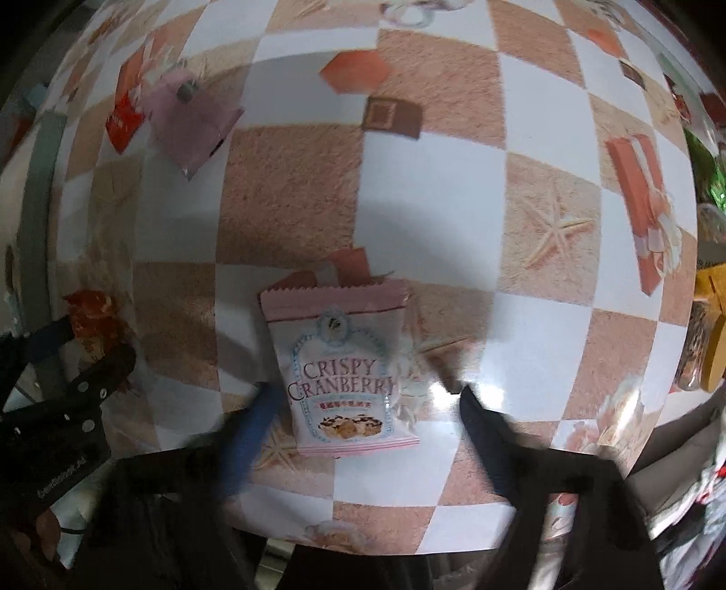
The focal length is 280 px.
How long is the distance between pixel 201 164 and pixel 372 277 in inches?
4.76

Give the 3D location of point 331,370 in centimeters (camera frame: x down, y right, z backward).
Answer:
(2.8, -1.6, -12.4)

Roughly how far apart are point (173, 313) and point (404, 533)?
208 millimetres

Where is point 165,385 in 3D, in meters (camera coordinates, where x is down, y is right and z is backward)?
(0.051, -0.135, -0.149)

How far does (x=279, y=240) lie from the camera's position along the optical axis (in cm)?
13.0

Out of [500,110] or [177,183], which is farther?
[177,183]

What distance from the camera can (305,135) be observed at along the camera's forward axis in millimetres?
120

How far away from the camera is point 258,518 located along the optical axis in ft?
0.51

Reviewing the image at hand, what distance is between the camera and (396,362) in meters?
0.13

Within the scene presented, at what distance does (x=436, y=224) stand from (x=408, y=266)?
0.077ft

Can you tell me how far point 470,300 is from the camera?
0.12 meters

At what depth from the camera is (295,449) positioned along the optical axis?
0.14 m

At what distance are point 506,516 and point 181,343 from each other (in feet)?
0.79

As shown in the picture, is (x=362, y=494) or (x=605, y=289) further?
(x=362, y=494)

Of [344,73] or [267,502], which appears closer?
[344,73]

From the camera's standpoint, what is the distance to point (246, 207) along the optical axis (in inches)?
5.09

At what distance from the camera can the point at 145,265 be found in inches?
5.59

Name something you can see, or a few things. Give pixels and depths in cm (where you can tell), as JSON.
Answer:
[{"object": "mauve packet", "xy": [190, 117], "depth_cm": 12.1}, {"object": "red packet", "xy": [95, 312]}]
